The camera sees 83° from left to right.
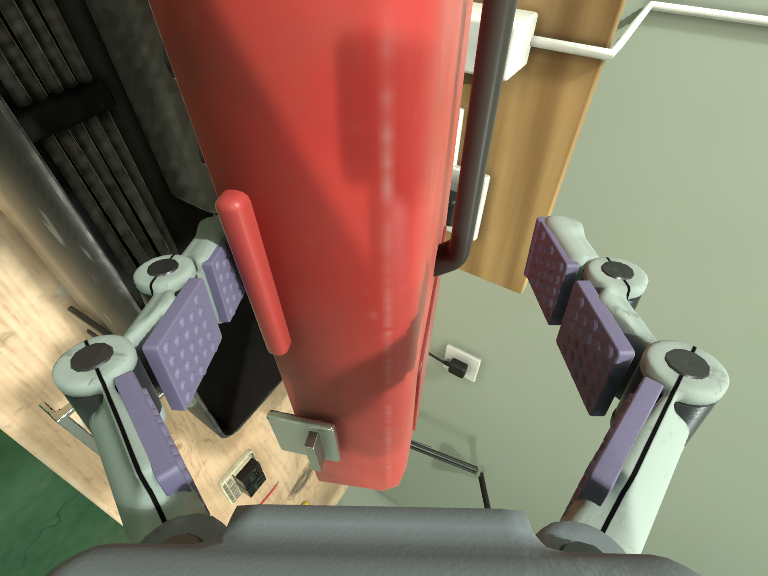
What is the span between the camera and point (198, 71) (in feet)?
0.299

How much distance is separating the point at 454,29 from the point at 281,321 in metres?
0.110

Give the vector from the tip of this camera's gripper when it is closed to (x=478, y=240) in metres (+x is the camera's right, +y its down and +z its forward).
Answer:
(0.110, -0.046, 0.371)

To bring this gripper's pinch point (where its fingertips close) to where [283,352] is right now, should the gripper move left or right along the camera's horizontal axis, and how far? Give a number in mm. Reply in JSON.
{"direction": "left", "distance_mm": 38}

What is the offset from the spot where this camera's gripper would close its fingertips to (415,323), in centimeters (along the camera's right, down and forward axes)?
(1.0, 2.4, 2.0)

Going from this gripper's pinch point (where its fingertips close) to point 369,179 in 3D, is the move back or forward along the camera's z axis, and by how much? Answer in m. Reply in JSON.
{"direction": "back", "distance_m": 0.036}

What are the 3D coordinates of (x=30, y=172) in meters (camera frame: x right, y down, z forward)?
(-0.122, -0.040, 0.149)

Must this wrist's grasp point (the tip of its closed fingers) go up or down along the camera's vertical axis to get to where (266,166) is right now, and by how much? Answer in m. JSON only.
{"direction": "up", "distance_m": 0.019}

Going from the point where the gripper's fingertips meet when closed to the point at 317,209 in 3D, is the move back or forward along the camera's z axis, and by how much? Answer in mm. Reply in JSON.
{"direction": "back", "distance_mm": 26}

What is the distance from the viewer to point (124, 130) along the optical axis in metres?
0.279

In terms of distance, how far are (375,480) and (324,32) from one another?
0.242 metres

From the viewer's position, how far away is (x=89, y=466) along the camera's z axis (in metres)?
0.366

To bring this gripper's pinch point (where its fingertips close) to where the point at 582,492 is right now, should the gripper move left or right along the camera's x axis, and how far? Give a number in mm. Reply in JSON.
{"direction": "right", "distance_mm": 31}

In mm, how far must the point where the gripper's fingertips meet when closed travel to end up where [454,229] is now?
97

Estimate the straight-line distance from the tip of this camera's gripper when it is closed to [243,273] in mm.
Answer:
45

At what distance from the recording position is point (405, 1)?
78mm

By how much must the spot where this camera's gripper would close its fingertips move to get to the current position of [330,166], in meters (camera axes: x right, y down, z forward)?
(-0.014, -0.018, -0.037)

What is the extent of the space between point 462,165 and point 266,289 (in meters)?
0.115

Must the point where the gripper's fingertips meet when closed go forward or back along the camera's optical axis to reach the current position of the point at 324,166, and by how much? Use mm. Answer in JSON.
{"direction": "back", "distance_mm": 36}

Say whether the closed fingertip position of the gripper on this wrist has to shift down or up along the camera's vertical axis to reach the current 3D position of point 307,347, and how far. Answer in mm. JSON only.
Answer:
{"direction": "down", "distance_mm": 33}
